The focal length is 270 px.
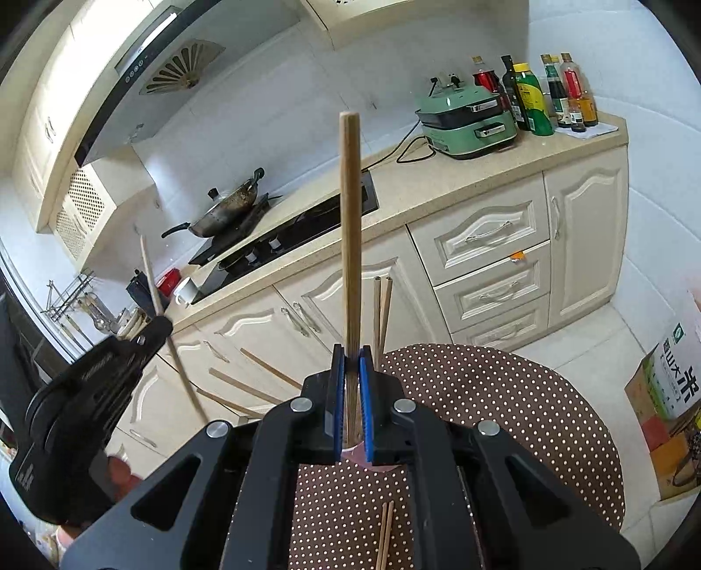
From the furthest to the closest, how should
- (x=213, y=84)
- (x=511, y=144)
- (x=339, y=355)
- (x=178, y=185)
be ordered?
1. (x=178, y=185)
2. (x=213, y=84)
3. (x=511, y=144)
4. (x=339, y=355)

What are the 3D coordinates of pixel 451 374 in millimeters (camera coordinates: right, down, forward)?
(146, 128, 354)

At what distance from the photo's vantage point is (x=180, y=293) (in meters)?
0.89

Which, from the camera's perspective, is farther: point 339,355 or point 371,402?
point 339,355

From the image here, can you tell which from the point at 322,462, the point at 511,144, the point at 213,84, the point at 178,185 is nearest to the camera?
the point at 322,462

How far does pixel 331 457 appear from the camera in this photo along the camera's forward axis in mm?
64

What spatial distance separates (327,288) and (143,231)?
129.1 cm

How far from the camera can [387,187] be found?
0.78m

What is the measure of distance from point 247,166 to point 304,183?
28.9 cm

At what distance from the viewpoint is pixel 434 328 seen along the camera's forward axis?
85.8 cm

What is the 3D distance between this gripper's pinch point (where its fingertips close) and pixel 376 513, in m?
0.27

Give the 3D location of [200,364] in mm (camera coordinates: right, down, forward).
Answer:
(-662, 349, 1026)

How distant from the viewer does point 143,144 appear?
3.051ft

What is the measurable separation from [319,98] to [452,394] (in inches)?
43.30

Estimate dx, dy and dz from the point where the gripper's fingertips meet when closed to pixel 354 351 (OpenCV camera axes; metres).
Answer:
(0.001, -0.008, -0.014)

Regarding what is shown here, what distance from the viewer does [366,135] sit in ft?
3.28

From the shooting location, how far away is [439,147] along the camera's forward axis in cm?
74.3

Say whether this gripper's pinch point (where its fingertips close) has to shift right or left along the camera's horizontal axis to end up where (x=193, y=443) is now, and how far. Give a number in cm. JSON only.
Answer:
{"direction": "left", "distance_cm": 4.4}

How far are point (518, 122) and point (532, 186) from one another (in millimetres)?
344

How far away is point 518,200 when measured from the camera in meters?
0.57

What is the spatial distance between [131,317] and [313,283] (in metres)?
1.26

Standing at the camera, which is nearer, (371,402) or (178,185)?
(371,402)

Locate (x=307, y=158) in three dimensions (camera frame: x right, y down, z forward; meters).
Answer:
(-0.183, -0.545, 1.065)

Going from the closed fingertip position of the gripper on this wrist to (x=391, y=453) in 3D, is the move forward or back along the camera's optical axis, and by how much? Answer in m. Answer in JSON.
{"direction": "back", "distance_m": 0.066}

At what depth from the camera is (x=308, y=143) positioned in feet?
3.35

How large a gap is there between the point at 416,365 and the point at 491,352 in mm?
117

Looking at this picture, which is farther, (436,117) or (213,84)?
(213,84)
